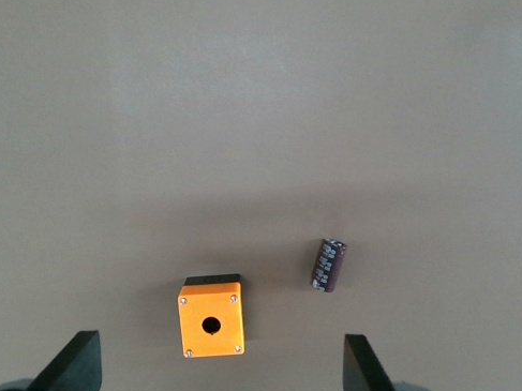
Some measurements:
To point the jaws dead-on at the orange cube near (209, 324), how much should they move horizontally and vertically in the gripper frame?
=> 3.8 cm left; 13.2 cm down
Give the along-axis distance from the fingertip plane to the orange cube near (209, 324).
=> about 31.5 cm
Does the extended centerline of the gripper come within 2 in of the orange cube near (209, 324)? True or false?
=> false
